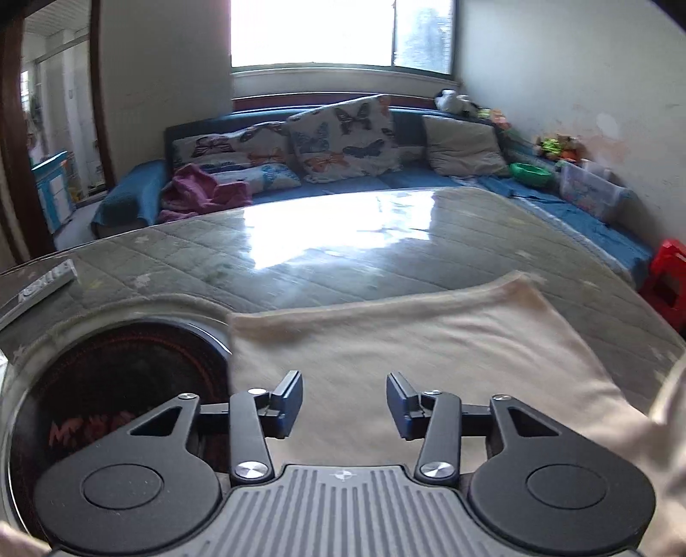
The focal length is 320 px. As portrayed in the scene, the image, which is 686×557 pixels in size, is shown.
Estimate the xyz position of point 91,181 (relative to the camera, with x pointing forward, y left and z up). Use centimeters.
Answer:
(270.9, 303.8, 145.1)

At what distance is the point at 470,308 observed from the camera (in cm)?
26.1

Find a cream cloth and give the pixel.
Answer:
[407,339]

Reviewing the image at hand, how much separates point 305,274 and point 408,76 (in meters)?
2.692

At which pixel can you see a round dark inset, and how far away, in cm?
(116,386), 19.7 cm

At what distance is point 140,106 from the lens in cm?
120.8

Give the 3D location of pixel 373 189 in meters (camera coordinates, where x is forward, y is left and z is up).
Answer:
(1.451, -0.135, 0.535)

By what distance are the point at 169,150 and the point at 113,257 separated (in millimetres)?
1363

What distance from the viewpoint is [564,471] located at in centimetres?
5.1

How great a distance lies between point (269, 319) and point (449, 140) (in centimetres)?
197.0

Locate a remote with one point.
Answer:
(43, 287)

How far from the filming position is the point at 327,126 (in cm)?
149.4

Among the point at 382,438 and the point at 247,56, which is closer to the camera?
the point at 382,438

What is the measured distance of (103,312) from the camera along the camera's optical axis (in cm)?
25.9

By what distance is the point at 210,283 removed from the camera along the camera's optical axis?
29.5 centimetres

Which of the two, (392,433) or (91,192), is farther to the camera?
(91,192)

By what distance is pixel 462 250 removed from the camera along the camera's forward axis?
1.164 ft

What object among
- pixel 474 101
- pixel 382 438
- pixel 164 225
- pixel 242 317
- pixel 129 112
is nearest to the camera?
pixel 382 438

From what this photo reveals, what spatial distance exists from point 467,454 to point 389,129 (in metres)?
1.819

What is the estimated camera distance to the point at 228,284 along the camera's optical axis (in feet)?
0.966
